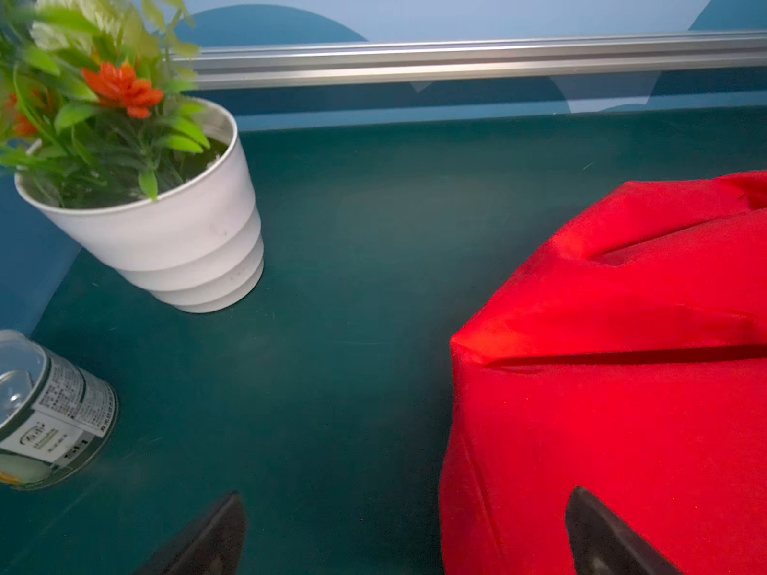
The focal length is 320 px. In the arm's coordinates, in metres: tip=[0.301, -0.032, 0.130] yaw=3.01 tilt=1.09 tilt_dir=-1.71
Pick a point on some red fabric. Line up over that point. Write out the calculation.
Red fabric: at (670, 398)
Where the gripper would land: (398, 536)
Error right in the image ≈ 0.157 m
Error up in the image ≈ 0.057 m
Image right, in the arm's axes = (cos(yaw), sin(yaw)) = (cos(3.01), sin(3.01)) = (-0.991, 0.131)
Image up, in the arm's axes = (-sin(yaw), cos(yaw)) = (-0.131, -0.991)
Move = error right × image right + error up × image up = 0.157 × (-0.991, 0.131) + 0.057 × (-0.131, -0.991) = (-0.163, -0.036) m
New position = tip + move = (0.301, -0.032) + (-0.163, -0.036) = (0.138, -0.068) m
Distance to move = √((-0.163)² + (-0.036)²) = 0.167 m
Lined up before the move (within 0.02 m)? 0.167 ≥ 0.02, so no
